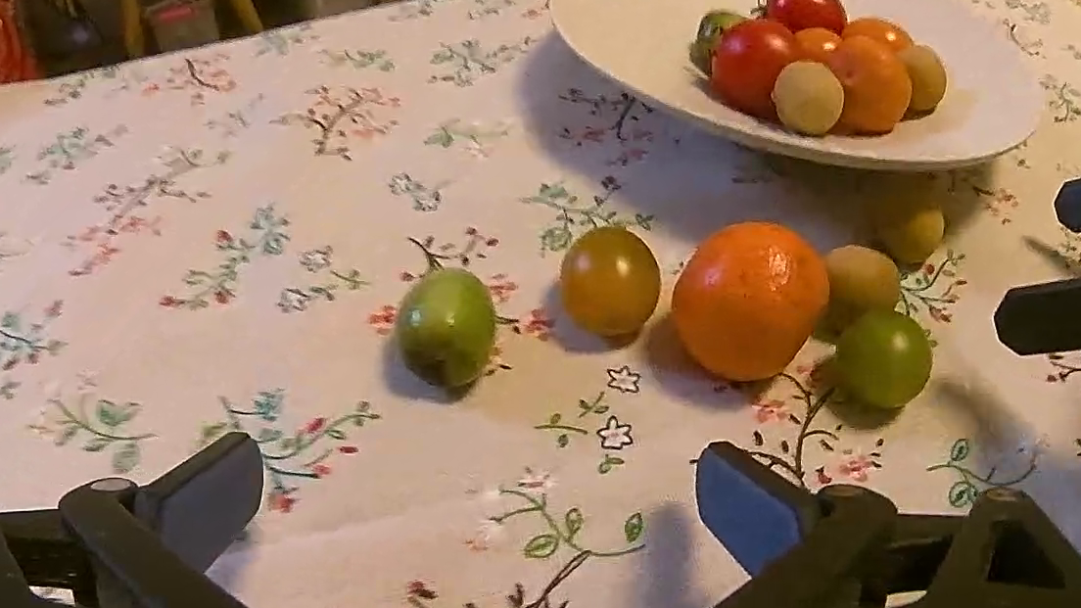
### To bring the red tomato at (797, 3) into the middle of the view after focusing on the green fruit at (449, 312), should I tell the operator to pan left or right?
right

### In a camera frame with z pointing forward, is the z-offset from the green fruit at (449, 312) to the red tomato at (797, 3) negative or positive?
positive

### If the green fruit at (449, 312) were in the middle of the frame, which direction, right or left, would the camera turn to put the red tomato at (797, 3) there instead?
right

